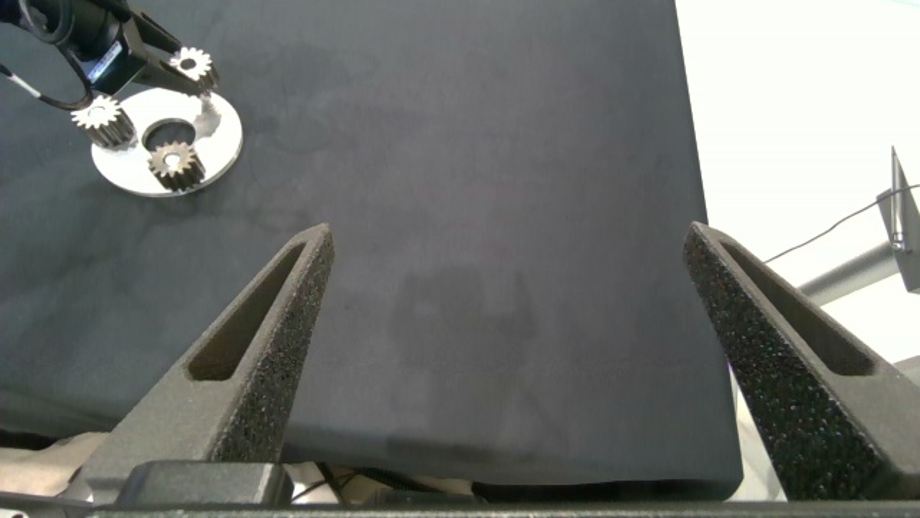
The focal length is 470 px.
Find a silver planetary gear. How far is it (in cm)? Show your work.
Position in the image: (104, 121)
Endpoints: (88, 135), (123, 111)
Apparent size = √((123 - 88)² + (135 - 111)²) = 42 px
Actual size ≈ 3.7 cm
Distance from the camera = focal length · actual size / apparent size = 470 · 3.7 / 42 = 41.4 cm
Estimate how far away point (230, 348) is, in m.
0.087
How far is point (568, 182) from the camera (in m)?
0.514
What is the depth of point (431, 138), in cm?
51.7
